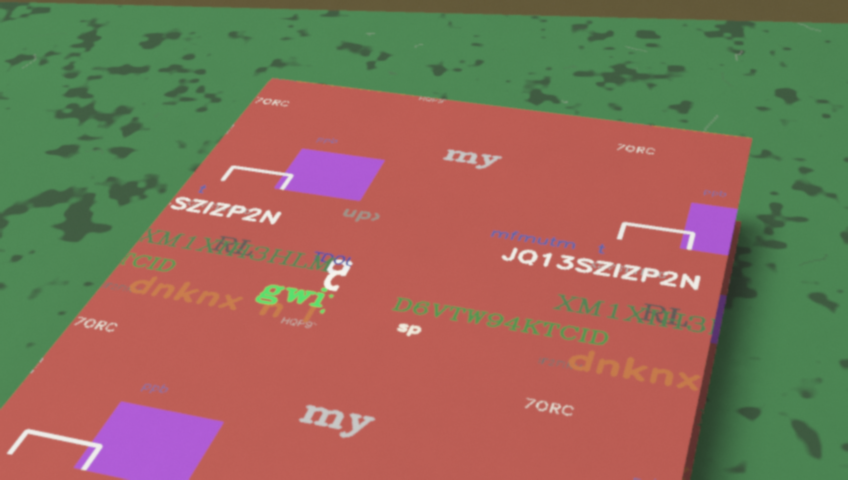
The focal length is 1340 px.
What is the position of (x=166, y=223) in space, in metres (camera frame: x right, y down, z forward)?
(-0.054, -0.003, 0.283)

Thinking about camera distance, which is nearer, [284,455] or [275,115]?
[284,455]

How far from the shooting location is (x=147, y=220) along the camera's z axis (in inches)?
12.89

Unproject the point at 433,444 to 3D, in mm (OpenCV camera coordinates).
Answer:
(2, 35, 227)

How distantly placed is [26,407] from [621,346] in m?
0.108

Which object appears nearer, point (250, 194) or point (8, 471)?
point (8, 471)

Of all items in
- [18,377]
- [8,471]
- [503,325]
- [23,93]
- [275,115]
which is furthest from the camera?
[23,93]

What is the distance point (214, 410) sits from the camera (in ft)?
0.772

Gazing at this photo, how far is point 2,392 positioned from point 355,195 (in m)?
0.084

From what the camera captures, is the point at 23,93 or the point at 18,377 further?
the point at 23,93

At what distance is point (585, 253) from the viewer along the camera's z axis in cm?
27.0

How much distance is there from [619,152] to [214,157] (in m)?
0.092

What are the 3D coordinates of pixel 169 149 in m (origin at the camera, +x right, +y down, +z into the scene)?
(-0.067, -0.024, 0.354)

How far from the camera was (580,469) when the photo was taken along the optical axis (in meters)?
0.221

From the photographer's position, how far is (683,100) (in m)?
0.367

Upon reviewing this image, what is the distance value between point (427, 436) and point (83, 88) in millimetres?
199

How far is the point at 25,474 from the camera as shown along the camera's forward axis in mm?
224

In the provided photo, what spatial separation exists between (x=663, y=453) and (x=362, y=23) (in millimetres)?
222

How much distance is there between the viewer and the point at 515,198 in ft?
0.942

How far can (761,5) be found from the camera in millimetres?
2192

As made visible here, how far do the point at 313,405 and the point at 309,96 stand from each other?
11.1 centimetres

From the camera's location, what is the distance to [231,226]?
28.2 cm

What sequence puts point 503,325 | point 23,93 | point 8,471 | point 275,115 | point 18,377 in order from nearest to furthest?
1. point 8,471
2. point 503,325
3. point 18,377
4. point 275,115
5. point 23,93
